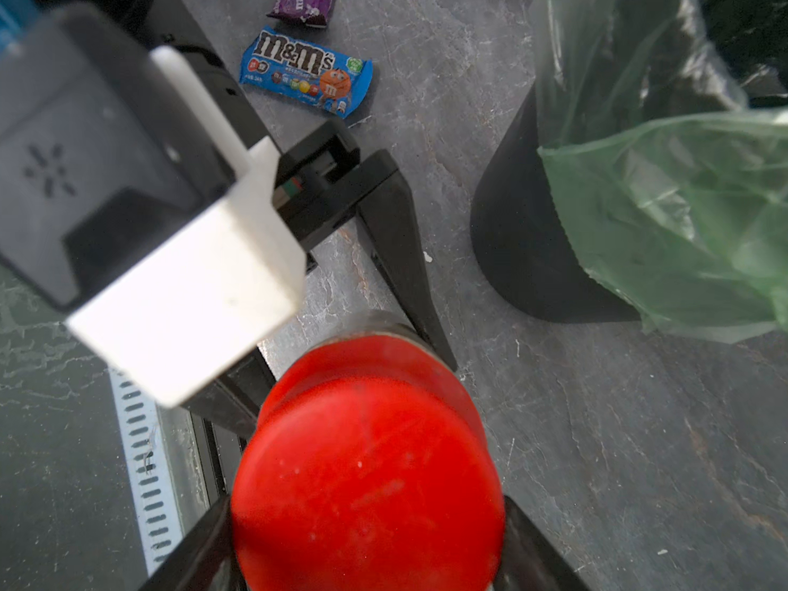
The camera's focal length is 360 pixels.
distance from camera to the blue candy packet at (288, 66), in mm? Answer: about 351 millimeters
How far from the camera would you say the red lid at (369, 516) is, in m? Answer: about 0.078 meters
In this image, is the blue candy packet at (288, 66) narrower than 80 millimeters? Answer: yes
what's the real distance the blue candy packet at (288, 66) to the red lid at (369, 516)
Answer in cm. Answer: about 38.9 centimeters
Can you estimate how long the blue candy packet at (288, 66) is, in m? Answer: about 0.130 meters
